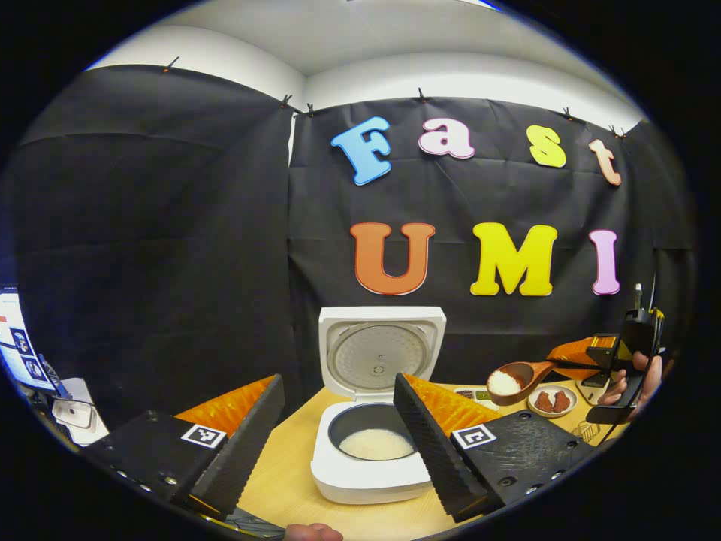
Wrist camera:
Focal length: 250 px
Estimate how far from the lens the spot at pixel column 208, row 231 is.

It's 63.1 cm away.

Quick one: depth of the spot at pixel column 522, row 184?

It's 66.4 cm away.

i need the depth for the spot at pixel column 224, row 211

The spot at pixel column 224, row 211 sits about 67.8 cm away.

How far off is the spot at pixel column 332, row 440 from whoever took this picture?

It's roughly 30.4 cm from the lens.

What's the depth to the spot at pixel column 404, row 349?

It's about 41.4 cm away.

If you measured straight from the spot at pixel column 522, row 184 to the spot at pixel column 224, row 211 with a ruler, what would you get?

roughly 103.7 cm

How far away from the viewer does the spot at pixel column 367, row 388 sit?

I'd say 44.4 cm.

